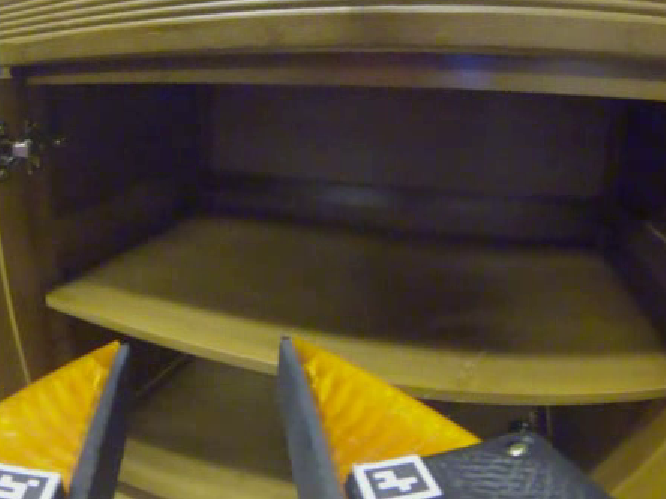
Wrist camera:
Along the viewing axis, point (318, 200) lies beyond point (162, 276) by 19.0 centimetres.
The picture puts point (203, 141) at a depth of 63.5 centimetres.
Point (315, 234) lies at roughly 56.7 centimetres from the camera.
